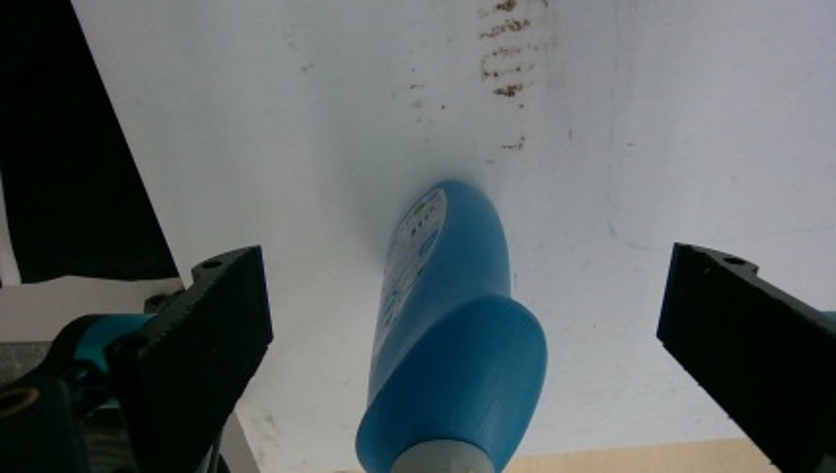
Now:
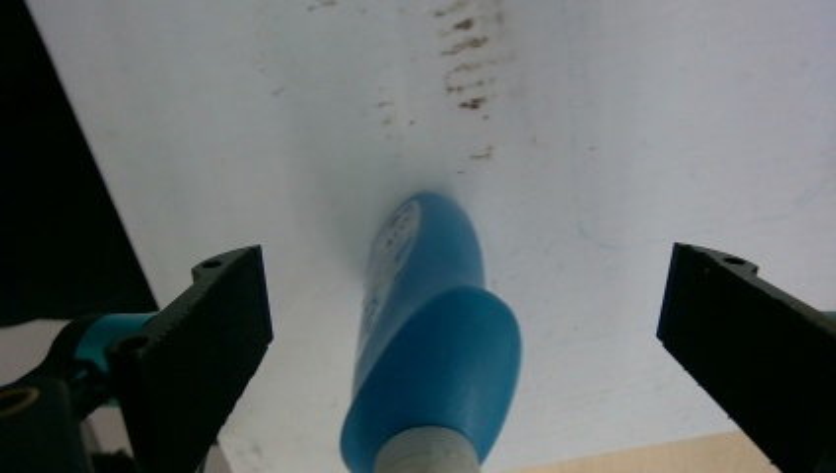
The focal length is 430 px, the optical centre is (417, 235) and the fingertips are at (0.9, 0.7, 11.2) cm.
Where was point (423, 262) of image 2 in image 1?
[449, 261]
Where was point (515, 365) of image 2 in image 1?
[540, 377]
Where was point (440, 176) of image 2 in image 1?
[469, 164]
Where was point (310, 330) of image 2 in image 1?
[327, 310]
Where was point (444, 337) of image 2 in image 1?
[469, 349]
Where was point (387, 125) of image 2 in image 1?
[417, 108]
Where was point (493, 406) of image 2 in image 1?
[515, 420]
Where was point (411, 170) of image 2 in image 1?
[439, 156]
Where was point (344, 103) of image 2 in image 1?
[374, 83]
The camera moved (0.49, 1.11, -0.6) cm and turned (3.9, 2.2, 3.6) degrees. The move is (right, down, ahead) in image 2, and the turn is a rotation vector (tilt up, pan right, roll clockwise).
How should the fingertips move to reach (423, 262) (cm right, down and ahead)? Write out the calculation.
Match in image 1: (449, 261)
Lens distortion: small
Corrected for the turn = (449, 261) rotated by (-3.9, -2.2, -3.6) degrees = (435, 289)
Shift in y = 289 - 262 = 27 px
Pixels from centre = 289 - 235 = 54 px
Depth = (focal length * move down - pixels from centre * move ahead) / shift = (430 * 1.11 - 54 * (-0.6)) / 27 = (477.3 - (-32.4)) / 27 = 509.7 / 27 = 18.9 cm
Right of the camera = (x - centre x) * depth / focal length = (423 - 417) * 18.9 / 430 = 0.3 cm
Down from the camera = (y - centre y) * depth / focal length = (262 - 235) * 18.9 / 430 = 1.2 cm
Offset = (right, down, depth) - fingertips = (0.3, 1.2, 18.9) - (0.9, 0.7, 11.2) = (-0.6, 0.5, 7.7) cm
Between the fingers? no
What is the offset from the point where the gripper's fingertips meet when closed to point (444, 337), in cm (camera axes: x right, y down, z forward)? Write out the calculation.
Match in image 1: (469, 349)
Lens distortion: small
Corrected for the turn = (469, 349) rotated by (-3.9, -2.2, -3.6) degrees = (461, 377)
Shift in y = 377 - 337 = 40 px
Pixels from centre = 377 - 235 = 142 px
Depth = (focal length * move down - pixels from centre * move ahead) / shift = (430 * 1.11 - 142 * (-0.6)) / 40 = (477.3 - (-85.2)) / 40 = 562.5 / 40 = 14.1 cm
Right of the camera = (x - centre x) * depth / focal length = (444 - 417) * 14.1 / 430 = 0.9 cm
Down from the camera = (y - centre y) * depth / focal length = (337 - 235) * 14.1 / 430 = 3.3 cm
Offset = (right, down, depth) - fingertips = (0.9, 3.3, 14.1) - (0.9, 0.7, 11.2) = (0.0, 2.6, 2.9) cm
Between the fingers? no
